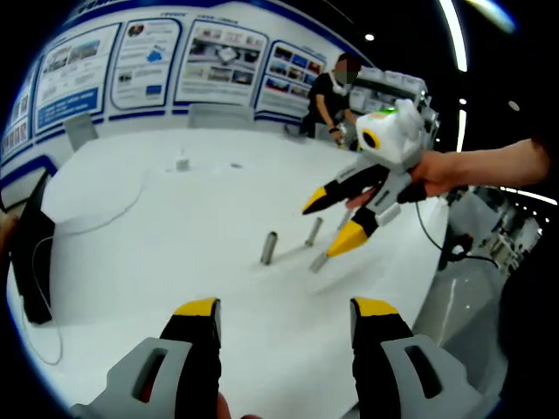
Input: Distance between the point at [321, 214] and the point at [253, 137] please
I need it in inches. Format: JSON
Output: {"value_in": 28.0}
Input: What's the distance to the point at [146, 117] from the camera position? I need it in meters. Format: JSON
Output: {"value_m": 1.381}
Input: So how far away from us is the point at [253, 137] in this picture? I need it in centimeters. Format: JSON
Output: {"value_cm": 95.0}
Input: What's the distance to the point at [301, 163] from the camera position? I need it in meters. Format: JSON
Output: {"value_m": 0.729}
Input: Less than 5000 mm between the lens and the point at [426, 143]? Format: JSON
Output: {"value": true}
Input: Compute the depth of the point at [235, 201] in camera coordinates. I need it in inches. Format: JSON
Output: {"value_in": 15.2}
